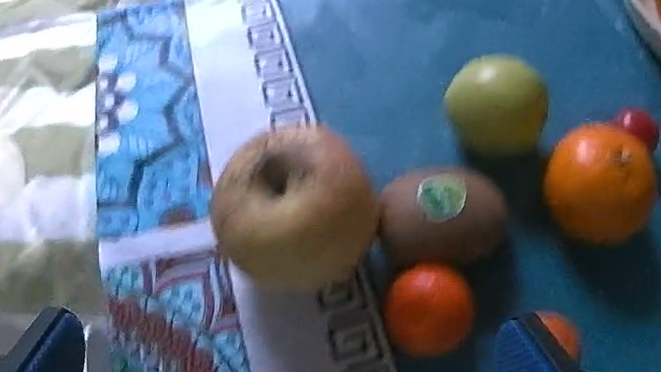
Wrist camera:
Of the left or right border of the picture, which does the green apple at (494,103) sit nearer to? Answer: right
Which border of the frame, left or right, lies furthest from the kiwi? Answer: left
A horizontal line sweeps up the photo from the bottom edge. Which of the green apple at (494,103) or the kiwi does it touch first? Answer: the kiwi
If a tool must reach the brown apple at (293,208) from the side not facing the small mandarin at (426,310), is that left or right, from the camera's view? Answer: left
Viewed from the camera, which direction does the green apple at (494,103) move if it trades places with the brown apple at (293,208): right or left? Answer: left
